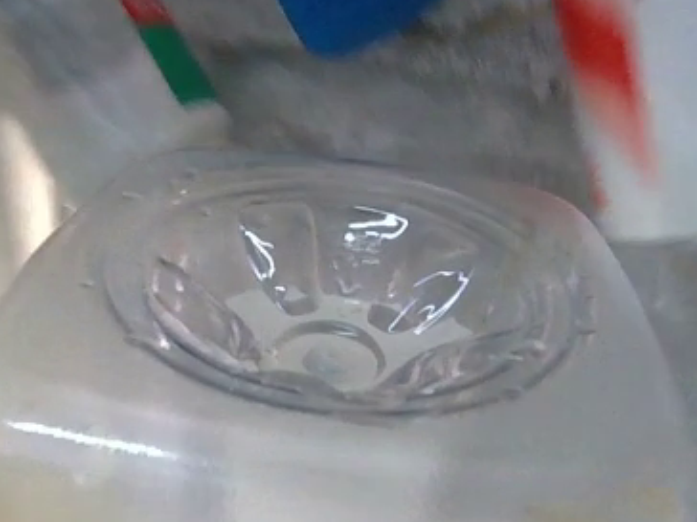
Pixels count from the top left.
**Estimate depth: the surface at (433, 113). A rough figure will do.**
around 166 millimetres

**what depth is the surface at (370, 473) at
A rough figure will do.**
around 56 millimetres

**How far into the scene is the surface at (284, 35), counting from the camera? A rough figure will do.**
around 174 millimetres

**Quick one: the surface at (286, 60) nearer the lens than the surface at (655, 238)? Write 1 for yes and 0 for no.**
0

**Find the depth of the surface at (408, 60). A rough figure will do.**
around 166 millimetres

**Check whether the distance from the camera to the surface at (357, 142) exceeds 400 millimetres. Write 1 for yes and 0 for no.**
0

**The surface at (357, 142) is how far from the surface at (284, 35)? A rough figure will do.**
around 30 millimetres

